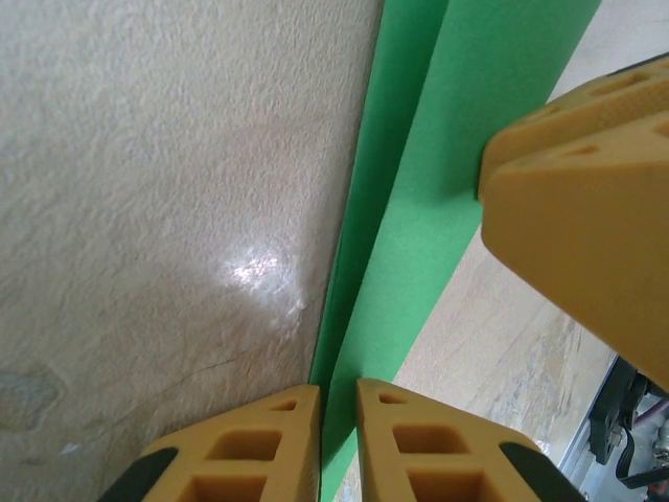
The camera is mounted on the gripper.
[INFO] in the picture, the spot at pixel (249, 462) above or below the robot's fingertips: Below.
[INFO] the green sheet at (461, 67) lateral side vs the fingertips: Right.
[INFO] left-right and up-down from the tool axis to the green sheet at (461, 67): Right 24 mm, up 69 mm.
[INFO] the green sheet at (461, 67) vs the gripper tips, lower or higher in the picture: Higher.
